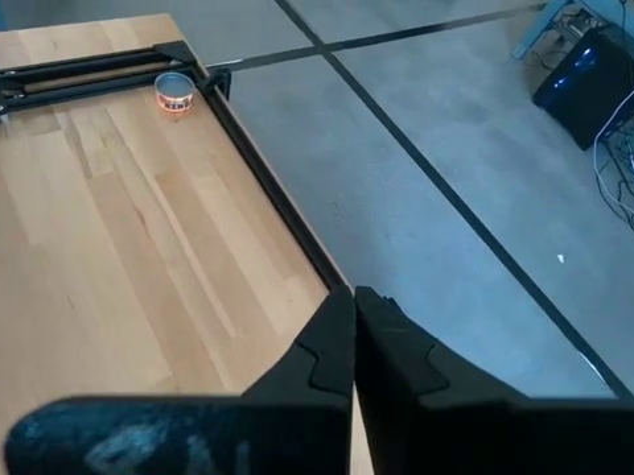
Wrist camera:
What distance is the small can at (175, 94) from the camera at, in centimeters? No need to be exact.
72

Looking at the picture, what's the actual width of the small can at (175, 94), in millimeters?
65

